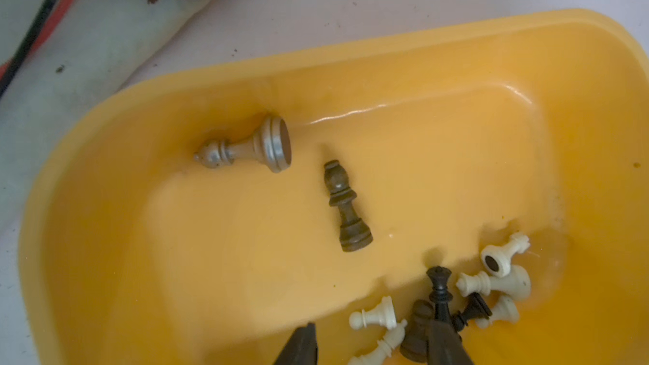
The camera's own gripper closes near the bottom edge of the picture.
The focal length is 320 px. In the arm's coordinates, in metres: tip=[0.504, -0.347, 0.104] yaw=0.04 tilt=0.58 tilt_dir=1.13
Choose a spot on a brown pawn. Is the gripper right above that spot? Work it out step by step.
Brown pawn: pixel (354, 231)
Going straight down, the gripper lands at: (330, 272)
Offset right in the image ≈ 0.011 m
Offset up in the image ≈ 0.022 m
Image right, in the arm's axes = (cos(yaw), sin(yaw)) = (cos(0.04), sin(0.04)) = (0.999, 0.040)
Image up, in the arm's axes = (-sin(yaw), cos(yaw)) = (-0.040, 0.999)
Move = offset right × image right + offset up × image up = 0.011 × (0.999, 0.040) + 0.022 × (-0.040, 0.999) = (0.010, 0.022) m
Goal = tip + move = (0.504, -0.347) + (0.010, 0.022) = (0.514, -0.325) m
Length of the move = √(0.010² + 0.022²) = 0.024 m
Lined up (within 0.02 m)? 0.024 ≥ 0.02, so no
